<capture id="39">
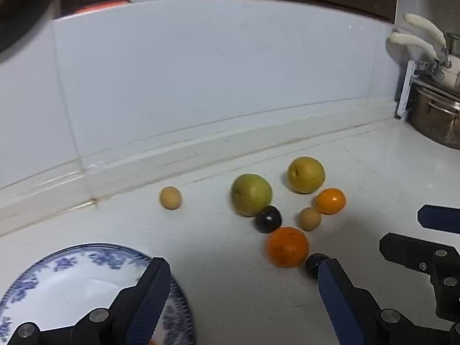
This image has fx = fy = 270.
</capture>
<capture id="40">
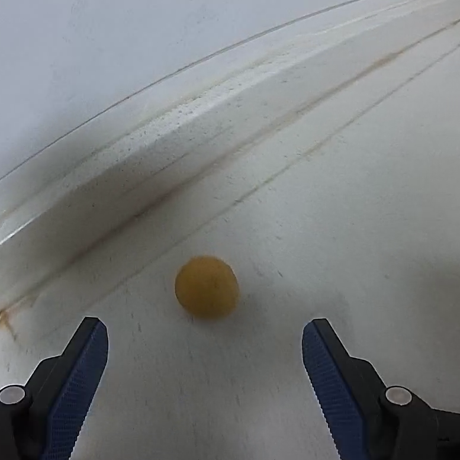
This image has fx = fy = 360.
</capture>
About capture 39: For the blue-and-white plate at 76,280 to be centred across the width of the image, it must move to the right.
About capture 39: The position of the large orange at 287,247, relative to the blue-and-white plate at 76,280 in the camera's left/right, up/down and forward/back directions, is 8.3 in to the right, 1.6 in up and 0.7 in forward.
